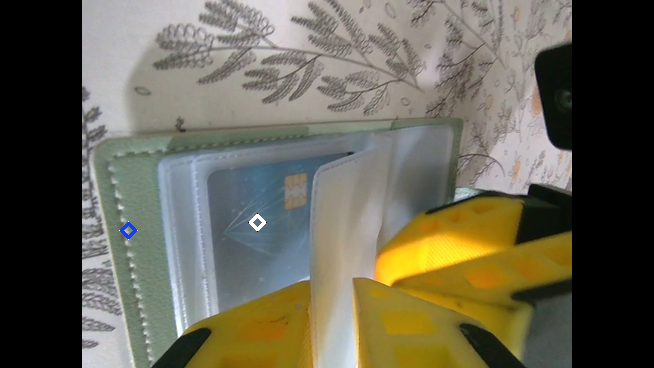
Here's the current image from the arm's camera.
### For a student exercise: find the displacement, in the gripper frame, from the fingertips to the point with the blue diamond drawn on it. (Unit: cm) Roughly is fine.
5 cm left, 3 cm up and 1 cm back from the fingertips.

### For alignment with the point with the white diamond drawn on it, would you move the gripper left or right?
Left for the point with the white diamond drawn on it.

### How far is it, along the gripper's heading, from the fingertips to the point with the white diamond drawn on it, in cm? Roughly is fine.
1 cm.

